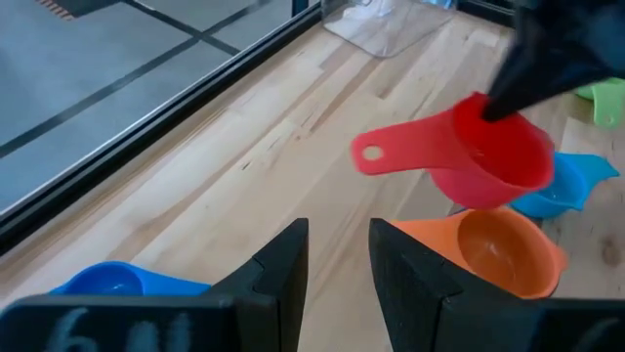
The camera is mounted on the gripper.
Which direction on screen, down or up, brings the orange measuring cup near (491, 241) to the red cup near (509, 164)?

Up.

Right or left? Which way must the red cup near (509, 164) be moved for it to appear horizontally centred in the photo?

Left.

Horizontally in the image, which side of the gripper is the orange measuring cup near (491, 241) on?

Right.

